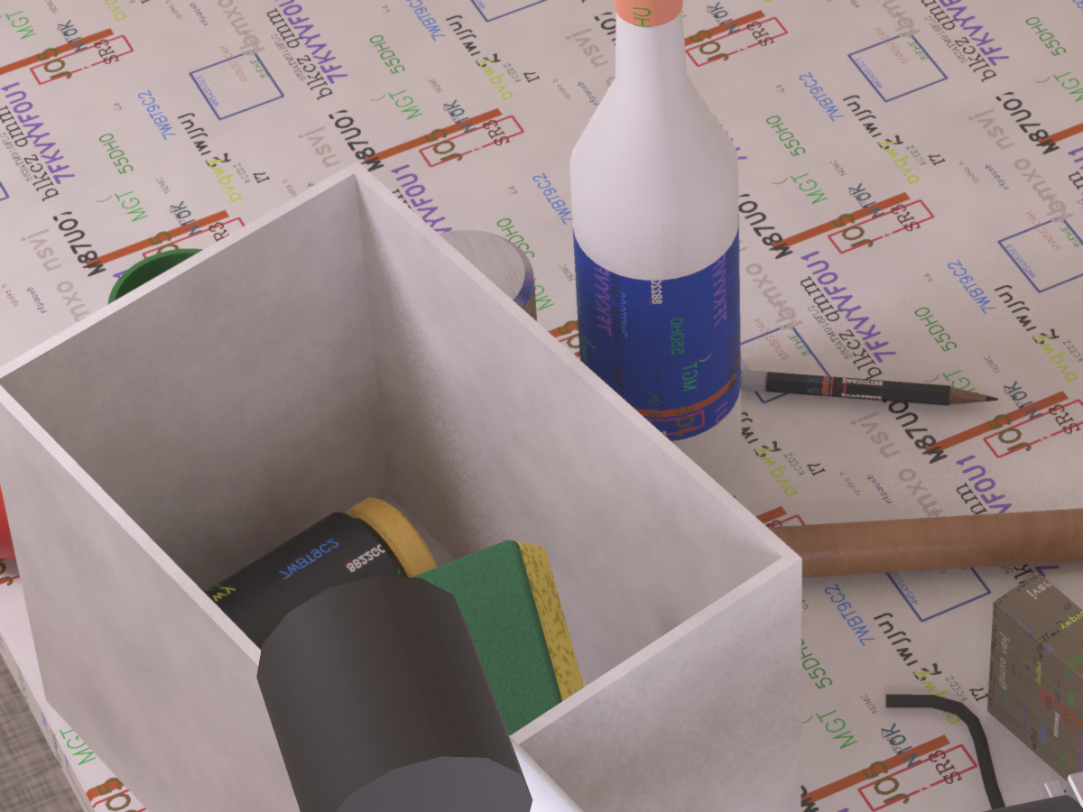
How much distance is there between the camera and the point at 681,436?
6.528ft

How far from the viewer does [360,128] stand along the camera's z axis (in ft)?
7.21

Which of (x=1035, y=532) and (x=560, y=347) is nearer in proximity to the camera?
(x=560, y=347)

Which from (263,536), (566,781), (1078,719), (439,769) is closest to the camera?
(439,769)

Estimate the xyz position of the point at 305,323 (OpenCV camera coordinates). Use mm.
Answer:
(-106, -37, 1905)

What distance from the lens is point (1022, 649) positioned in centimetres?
186.8

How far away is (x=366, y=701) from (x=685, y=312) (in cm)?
58.0

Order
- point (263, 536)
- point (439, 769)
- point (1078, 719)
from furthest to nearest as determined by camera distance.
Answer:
point (263, 536), point (1078, 719), point (439, 769)

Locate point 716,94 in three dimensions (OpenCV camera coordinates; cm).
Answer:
(9.1, -16.2, 220.4)

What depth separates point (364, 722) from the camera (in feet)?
4.51

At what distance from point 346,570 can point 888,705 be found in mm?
254

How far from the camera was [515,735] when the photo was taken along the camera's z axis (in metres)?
1.65

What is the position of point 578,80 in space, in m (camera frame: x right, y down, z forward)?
(0.020, -0.170, 2.216)

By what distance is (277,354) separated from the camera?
1905 millimetres

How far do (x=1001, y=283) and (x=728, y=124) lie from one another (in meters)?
0.18

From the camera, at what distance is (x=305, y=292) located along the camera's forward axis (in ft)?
6.21

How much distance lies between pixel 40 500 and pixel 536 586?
0.709 ft

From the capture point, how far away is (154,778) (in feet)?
6.15

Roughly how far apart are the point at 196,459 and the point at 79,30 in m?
0.42

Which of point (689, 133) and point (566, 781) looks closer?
point (566, 781)

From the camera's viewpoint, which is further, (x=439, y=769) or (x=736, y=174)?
(x=736, y=174)

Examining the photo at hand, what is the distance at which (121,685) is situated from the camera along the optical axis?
1.85 m

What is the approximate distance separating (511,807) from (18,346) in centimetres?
77.3
